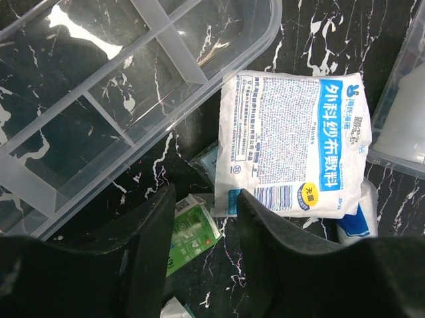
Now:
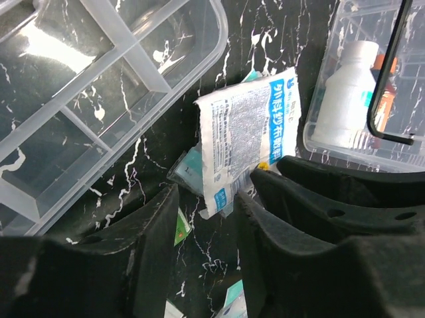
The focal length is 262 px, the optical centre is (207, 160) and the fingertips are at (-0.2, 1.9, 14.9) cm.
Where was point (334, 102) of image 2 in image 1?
[408, 105]
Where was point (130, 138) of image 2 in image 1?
[158, 131]
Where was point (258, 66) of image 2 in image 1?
[316, 59]
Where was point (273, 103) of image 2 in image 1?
[325, 108]
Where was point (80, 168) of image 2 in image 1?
[104, 161]
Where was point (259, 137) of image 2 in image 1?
[305, 146]
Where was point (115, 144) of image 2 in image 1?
[141, 137]
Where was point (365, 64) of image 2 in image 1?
out of view
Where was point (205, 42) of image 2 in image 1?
[254, 27]
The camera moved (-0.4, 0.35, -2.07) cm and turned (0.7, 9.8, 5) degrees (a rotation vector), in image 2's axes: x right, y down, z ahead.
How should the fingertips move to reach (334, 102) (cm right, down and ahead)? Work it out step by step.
Same point in image 1: (408, 105)
Lens distortion: small
Corrected for the turn = (408, 105) rotated by (-0.7, -9.8, -5) degrees = (340, 100)
Shift in x = 340 - 334 = 6 px, too small to triangulate
Depth: about 24.5 cm
Right of the camera = (x - centre x) * depth / focal length = (334 - 207) * 24.5 / 262 = 11.9 cm
Down from the camera = (y - centre y) * depth / focal length = (102 - 160) * 24.5 / 262 = -5.4 cm
Offset = (right, down, depth) - fingertips = (11.9, -5.4, 24.5) - (-0.2, 1.9, 14.9) = (12.1, -7.3, 9.6) cm
Would the fingertips close on that exact spot? no
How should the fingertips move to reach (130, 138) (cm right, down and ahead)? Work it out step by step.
Same point in image 1: (158, 131)
Lens distortion: small
Corrected for the turn = (158, 131) rotated by (-0.7, -9.8, -5) degrees = (107, 139)
Shift in x = 107 - 130 = -23 px
Pixels from centre = 107 - 207 = -100 px
Depth = (focal length * move right - pixels from centre * move ahead) / shift = (262 * (-0.4) - (-100) * (-2.07)) / (-23) = (-104.8 - 207) / (-23) = -311.8 / (-23) = 13.6 cm
Right of the camera = (x - centre x) * depth / focal length = (130 - 207) * 13.6 / 262 = -4.0 cm
Down from the camera = (y - centre y) * depth / focal length = (138 - 160) * 13.6 / 262 = -1.1 cm
Offset = (right, down, depth) - fingertips = (-4.0, -1.1, 13.6) - (-0.2, 1.9, 14.9) = (-3.8, -3.0, -1.3) cm
Would the fingertips close on that exact spot? no
